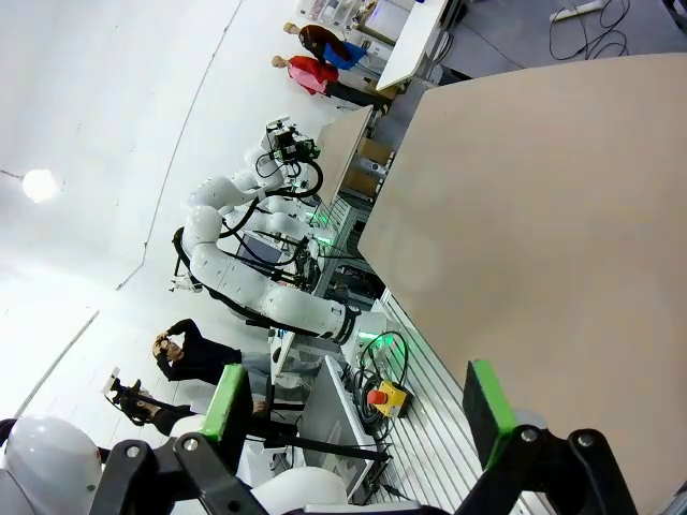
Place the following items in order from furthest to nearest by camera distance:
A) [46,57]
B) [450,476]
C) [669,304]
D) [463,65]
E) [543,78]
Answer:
[46,57] > [463,65] > [450,476] > [543,78] > [669,304]

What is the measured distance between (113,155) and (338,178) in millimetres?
3848

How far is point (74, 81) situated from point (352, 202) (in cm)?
441.5

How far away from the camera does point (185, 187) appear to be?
15.698 ft

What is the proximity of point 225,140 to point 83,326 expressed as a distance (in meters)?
2.877

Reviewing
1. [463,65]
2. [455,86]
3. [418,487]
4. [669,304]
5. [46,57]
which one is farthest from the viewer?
[46,57]

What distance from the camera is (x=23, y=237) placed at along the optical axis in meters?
4.256

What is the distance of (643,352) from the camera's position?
1.059 feet

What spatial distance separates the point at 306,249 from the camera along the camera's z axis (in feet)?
8.440

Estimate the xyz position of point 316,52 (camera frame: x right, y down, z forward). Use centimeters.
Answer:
(-36.9, -273.0, 448.9)

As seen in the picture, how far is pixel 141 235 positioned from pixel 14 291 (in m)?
1.962

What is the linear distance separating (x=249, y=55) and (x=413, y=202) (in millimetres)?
4415

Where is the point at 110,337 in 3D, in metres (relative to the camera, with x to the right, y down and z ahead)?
(-2.480, 0.769, 3.554)

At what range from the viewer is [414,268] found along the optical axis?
89.6cm

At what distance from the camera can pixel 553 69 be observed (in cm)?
60.4

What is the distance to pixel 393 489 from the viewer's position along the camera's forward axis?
85.4cm

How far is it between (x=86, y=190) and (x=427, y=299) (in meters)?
5.250

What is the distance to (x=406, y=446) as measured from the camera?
89.3 centimetres

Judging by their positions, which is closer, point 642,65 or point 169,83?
point 642,65

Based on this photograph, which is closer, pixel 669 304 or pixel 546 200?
pixel 669 304

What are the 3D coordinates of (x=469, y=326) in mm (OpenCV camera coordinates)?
(212, 106, 635)

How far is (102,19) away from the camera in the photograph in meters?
3.642

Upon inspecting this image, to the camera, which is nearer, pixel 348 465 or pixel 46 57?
pixel 348 465
